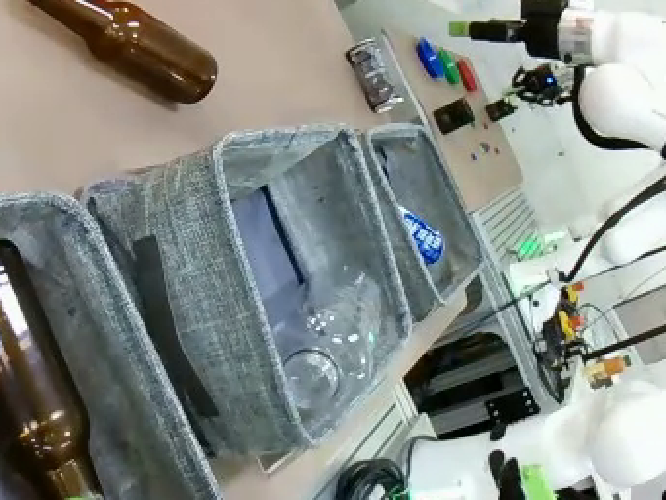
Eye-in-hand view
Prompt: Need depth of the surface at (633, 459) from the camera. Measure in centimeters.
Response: Maybe 80.7 cm.

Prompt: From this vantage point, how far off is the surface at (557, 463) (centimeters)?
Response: About 90.9 cm from the camera.

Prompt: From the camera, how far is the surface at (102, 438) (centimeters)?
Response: Depth: 40.1 cm.

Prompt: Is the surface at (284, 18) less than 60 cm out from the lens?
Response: Nope

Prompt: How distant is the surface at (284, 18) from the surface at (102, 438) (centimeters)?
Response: It comes to 70.7 cm.

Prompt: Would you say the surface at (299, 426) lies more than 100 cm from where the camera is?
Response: Nope

